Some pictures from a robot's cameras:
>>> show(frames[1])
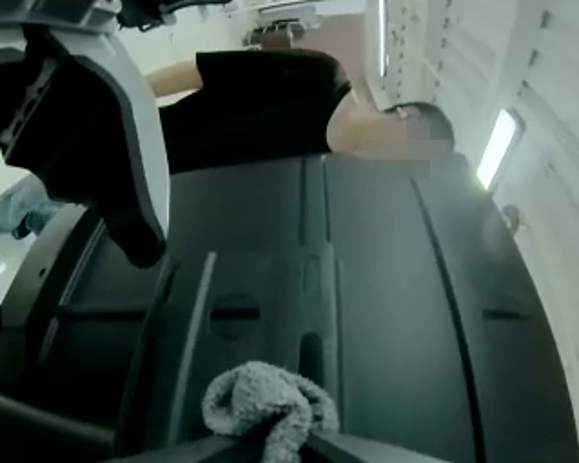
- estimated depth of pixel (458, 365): 18.0cm
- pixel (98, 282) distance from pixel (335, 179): 33.5cm
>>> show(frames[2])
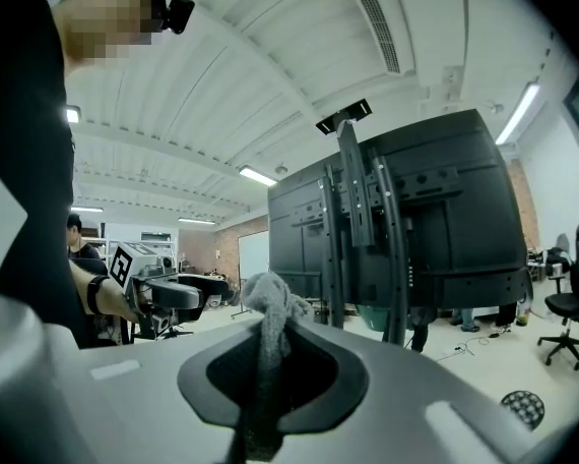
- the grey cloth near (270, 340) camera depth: 7.7cm
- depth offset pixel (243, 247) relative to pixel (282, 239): 219.2cm
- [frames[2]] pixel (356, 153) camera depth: 53.1cm
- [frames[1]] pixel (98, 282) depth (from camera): 30.8cm
